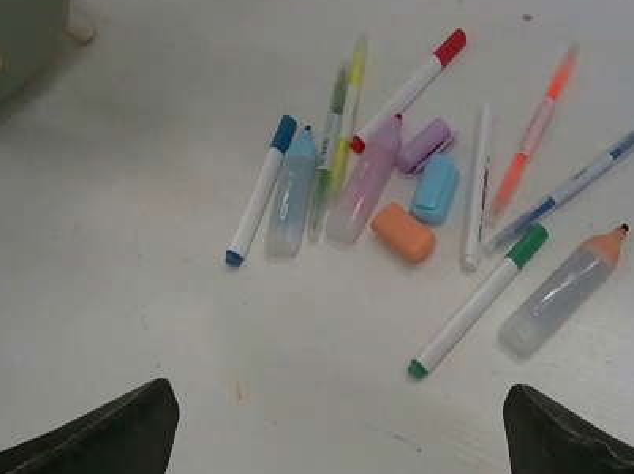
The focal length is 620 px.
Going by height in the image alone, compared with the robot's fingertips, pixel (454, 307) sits higher.
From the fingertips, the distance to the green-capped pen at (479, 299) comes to 0.244 m.
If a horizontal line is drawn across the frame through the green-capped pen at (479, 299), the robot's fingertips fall below it.
